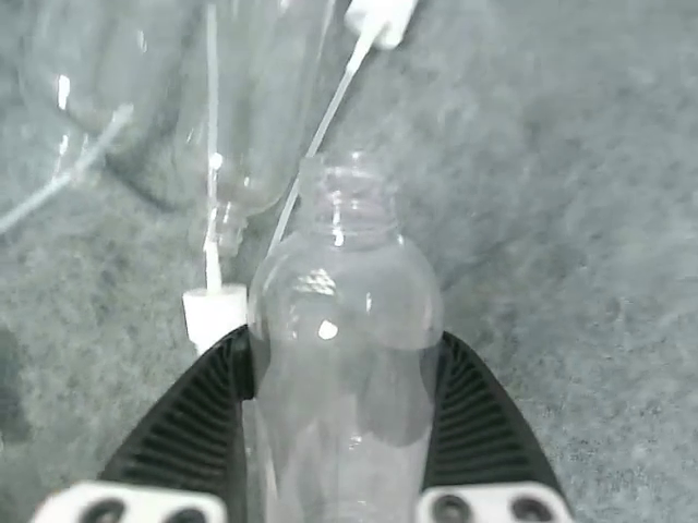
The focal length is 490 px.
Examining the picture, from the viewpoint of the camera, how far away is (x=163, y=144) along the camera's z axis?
7.67 inches

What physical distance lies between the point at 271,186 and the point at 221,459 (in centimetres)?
13.2

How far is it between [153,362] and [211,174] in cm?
7.9

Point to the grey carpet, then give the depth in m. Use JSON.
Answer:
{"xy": [567, 163], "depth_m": 0.225}

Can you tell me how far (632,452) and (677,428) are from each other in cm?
2.7

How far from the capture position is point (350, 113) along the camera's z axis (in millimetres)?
207

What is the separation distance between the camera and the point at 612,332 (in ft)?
0.765

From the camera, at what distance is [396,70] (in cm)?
21.0

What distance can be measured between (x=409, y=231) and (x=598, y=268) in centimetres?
9.3

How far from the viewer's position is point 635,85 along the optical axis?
0.229 metres

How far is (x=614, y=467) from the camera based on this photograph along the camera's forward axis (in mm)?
236

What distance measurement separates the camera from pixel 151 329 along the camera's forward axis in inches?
7.77

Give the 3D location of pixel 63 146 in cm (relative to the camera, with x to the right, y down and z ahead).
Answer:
(-11.2, -4.4, 18.7)

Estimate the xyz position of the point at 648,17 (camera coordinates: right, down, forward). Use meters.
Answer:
(0.136, -0.115, 0.230)

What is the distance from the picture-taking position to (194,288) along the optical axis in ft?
0.654
